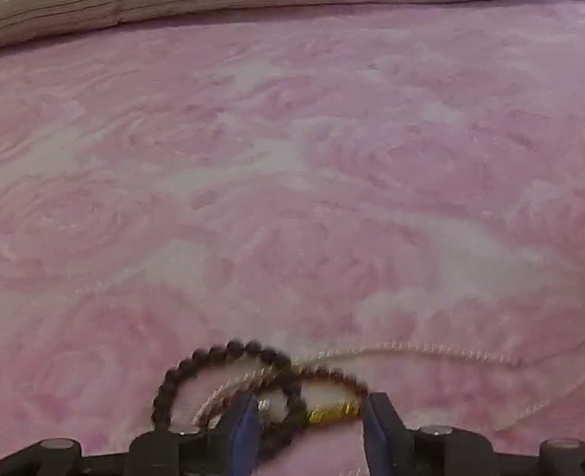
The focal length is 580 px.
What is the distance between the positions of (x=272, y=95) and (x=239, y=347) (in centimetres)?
27.4

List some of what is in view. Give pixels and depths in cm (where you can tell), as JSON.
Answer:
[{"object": "thin pale chain", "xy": [411, 351]}, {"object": "plush pink rose-textured bedspread", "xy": [95, 206], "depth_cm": 34.1}, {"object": "dark bead bracelet", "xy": [224, 386]}]

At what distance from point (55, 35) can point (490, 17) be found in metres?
0.53

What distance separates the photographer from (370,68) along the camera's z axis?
0.52 m

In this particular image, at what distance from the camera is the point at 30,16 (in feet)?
1.79

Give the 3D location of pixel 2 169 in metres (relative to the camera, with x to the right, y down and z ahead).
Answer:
(-0.204, -0.050, 0.374)

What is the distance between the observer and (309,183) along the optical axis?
0.36m

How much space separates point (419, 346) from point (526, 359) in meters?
0.05

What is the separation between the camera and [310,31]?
597 mm

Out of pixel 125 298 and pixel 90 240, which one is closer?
pixel 125 298

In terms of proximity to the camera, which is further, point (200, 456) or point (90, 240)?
point (90, 240)

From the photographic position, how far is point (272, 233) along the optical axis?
1.058 feet

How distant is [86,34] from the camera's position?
23.34 inches

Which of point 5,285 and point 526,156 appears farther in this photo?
point 526,156

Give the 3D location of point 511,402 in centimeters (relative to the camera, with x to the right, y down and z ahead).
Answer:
(9.2, 6.9, 22.7)

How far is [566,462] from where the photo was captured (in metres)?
0.08

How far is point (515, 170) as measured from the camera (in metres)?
0.38

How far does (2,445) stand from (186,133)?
26.8 cm
